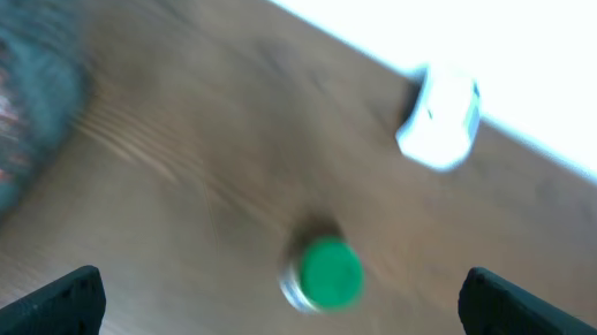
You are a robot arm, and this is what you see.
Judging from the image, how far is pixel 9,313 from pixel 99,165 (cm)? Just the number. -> 39.6
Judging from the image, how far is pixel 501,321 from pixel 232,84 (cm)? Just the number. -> 48.2
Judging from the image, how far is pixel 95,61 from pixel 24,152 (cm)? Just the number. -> 15.4
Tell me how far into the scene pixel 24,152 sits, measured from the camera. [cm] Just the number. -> 37.0
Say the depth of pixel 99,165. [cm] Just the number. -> 42.1
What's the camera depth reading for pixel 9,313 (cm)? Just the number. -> 6.7
